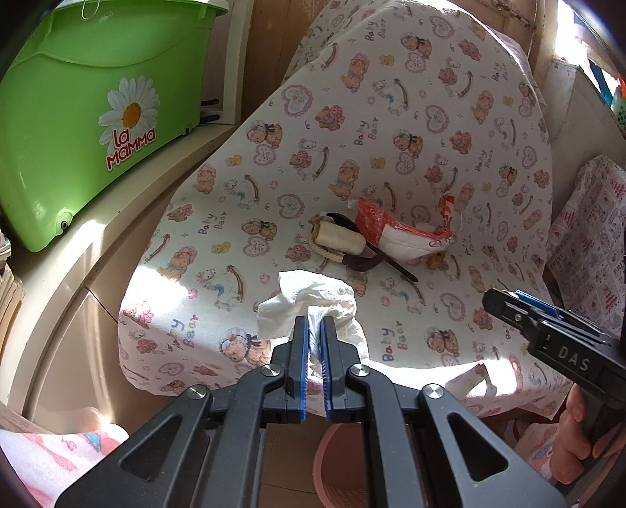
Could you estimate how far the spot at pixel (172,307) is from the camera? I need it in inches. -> Roughly 7in from the viewpoint.
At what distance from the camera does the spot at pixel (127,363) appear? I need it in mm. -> The camera is 194mm from the spot at pixel (127,363).
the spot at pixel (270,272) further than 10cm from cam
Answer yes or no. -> yes
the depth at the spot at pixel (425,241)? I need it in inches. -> Roughly 8in.
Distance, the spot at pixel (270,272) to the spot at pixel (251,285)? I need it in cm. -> approx 2cm
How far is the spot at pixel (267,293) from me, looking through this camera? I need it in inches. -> I'd estimate 8in.
